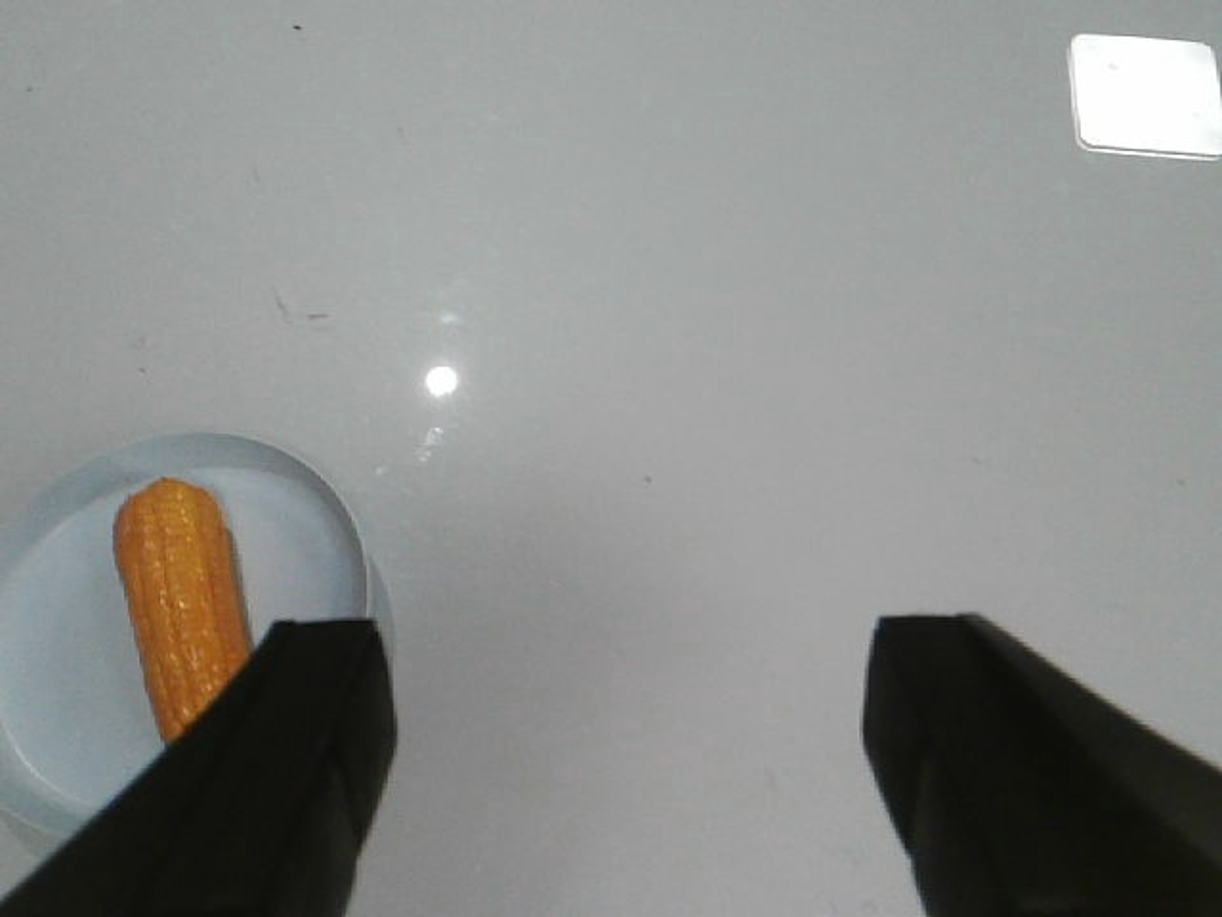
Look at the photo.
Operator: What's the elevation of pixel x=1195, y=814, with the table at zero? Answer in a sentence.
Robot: Its height is 13.9 inches.
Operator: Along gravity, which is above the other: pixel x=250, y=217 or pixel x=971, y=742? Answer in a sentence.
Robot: Pixel x=971, y=742 is higher.
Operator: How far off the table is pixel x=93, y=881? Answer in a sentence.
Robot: Its height is 13.9 inches.
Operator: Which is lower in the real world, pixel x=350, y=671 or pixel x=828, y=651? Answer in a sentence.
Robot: It's pixel x=828, y=651.
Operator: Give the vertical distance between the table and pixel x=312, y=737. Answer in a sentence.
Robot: It's 13.4 inches up.
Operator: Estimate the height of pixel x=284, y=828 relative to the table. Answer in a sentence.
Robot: It's 13.7 inches up.
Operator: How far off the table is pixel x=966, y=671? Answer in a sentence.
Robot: Its height is 13.1 inches.
